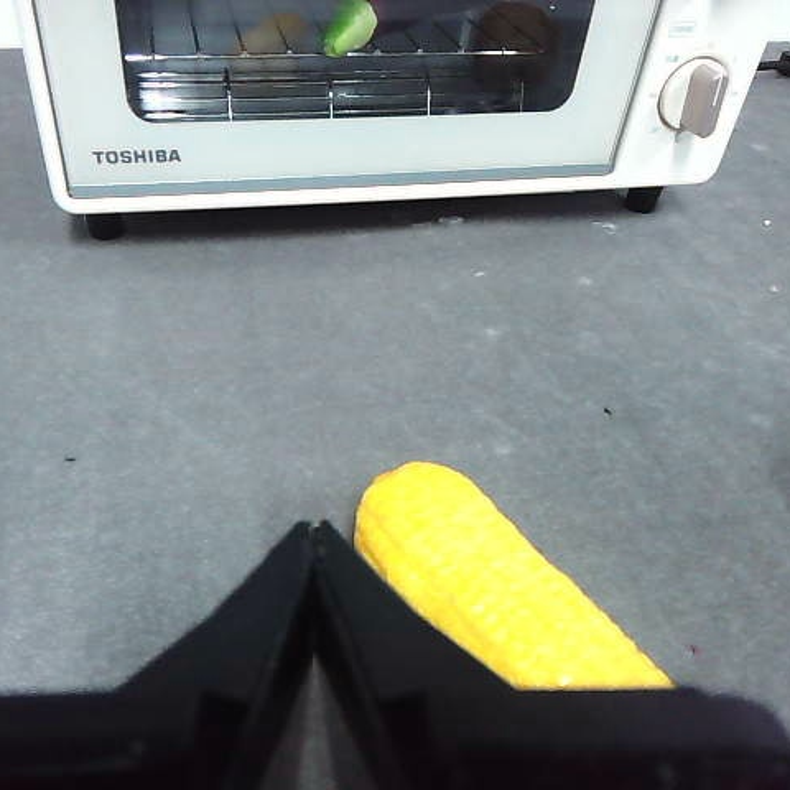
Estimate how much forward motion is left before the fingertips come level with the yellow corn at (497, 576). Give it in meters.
approx. 0.062 m
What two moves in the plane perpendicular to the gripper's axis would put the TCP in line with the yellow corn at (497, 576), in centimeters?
right: 4.8 cm, down: 4.2 cm
